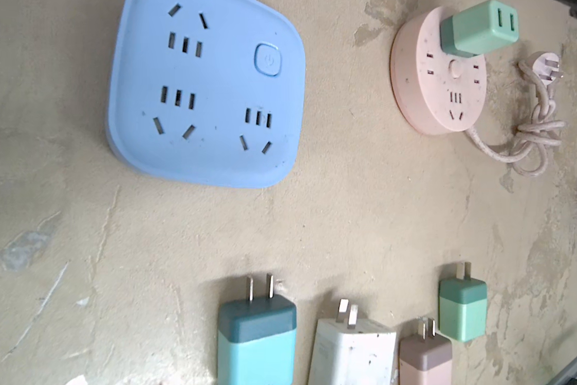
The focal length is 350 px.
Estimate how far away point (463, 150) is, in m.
0.341
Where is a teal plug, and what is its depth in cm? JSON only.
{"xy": [478, 30], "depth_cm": 27.4}
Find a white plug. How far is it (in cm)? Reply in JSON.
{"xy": [351, 367], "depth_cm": 22.5}
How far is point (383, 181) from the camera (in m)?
0.278
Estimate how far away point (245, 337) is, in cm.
19.0
